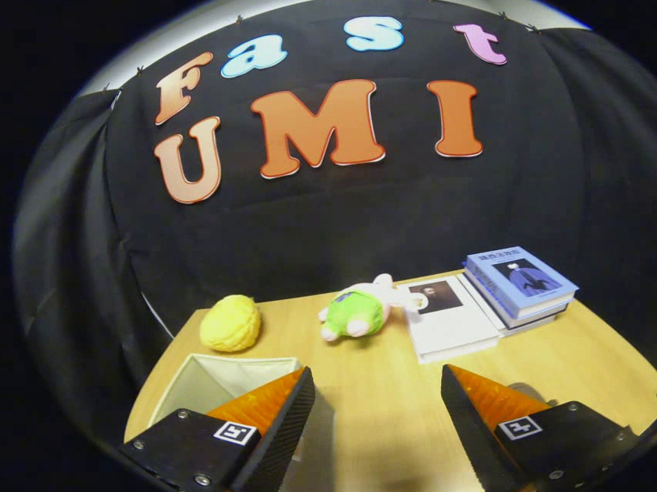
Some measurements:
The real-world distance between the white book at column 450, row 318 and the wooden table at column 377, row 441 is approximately 0.303 m.
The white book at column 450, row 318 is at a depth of 0.432 m.
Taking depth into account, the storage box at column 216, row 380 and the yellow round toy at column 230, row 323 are 0.211 m apart.
